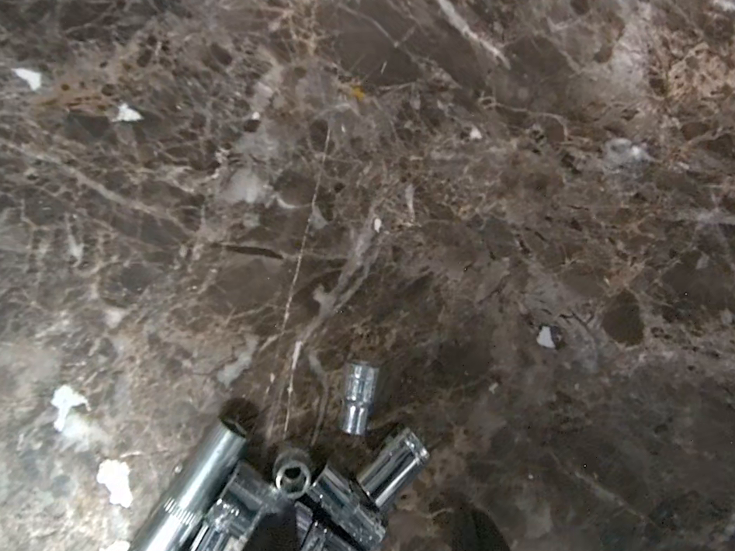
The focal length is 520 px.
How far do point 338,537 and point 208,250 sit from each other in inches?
3.44

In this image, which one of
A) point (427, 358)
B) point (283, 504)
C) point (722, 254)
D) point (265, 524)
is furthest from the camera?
point (722, 254)

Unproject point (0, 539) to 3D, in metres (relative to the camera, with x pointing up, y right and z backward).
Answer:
(-0.067, -0.101, -0.150)

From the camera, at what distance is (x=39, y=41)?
0.15 metres

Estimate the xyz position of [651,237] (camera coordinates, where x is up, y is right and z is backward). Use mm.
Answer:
(13, 102, -187)

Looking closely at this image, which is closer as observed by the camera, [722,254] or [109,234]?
[109,234]

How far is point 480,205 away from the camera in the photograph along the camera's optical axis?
176 millimetres

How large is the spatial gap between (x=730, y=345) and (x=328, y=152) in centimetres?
15.8

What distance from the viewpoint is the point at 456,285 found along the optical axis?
0.570ft

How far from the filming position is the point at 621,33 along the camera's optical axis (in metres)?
0.19

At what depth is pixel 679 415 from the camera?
0.615ft

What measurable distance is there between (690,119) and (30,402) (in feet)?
0.77

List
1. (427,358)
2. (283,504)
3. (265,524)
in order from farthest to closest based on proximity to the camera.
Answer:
(427,358)
(283,504)
(265,524)

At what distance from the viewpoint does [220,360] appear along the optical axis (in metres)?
0.16

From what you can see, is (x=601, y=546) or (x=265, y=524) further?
(x=601, y=546)

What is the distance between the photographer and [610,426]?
18.3 centimetres

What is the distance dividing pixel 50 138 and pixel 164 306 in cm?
5.7

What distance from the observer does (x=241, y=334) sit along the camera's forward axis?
0.531 ft

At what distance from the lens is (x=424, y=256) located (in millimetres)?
172

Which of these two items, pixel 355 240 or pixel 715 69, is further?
pixel 715 69

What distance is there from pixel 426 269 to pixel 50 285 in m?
0.11

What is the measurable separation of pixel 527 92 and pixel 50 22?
15.4cm

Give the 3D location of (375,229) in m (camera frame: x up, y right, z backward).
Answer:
(0.014, 0.003, -0.169)
